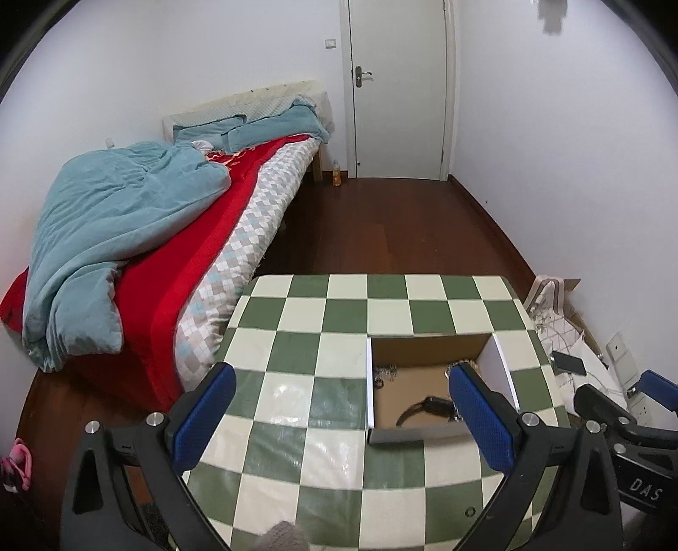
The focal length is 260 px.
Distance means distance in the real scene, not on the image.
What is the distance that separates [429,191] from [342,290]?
1835 mm

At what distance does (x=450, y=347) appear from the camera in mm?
331

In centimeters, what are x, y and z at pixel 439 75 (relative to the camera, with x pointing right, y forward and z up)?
(81.0, 148.6, 174.5)

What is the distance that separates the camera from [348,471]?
0.835 ft

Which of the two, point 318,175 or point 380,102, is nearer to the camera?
point 380,102

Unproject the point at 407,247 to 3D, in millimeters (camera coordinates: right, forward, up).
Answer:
(361, 1371, 217)

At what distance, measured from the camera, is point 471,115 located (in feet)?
4.779

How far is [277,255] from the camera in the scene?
1.352 meters

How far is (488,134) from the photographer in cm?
129.6

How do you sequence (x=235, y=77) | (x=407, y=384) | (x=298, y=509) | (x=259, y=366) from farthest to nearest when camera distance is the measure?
(x=235, y=77) > (x=259, y=366) > (x=407, y=384) > (x=298, y=509)

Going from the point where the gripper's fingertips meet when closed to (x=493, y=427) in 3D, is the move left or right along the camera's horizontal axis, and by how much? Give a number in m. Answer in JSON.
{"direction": "right", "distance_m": 0.051}

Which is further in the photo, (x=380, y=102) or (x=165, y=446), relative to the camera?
(x=380, y=102)

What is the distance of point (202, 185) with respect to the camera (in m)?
0.691

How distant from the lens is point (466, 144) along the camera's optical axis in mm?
1651

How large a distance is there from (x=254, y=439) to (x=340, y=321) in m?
0.236

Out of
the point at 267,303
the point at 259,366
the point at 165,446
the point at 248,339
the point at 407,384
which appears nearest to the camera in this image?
the point at 165,446

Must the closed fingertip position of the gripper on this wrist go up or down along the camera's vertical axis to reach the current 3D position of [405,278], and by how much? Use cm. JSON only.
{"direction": "up", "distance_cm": 5.4}

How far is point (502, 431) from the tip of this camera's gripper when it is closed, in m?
0.087

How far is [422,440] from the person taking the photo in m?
0.278

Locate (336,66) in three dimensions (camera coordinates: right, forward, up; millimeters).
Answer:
(-34, 1511, 1760)

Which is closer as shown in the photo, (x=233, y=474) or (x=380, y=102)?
(x=233, y=474)

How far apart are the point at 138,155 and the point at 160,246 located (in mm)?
763

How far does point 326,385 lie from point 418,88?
2.266m

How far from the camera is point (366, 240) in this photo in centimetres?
142.5

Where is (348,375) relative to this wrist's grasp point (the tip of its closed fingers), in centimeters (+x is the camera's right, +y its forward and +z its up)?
(1.1, 22.8, -9.1)

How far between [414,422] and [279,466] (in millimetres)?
181

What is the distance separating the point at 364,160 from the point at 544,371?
7.177 feet
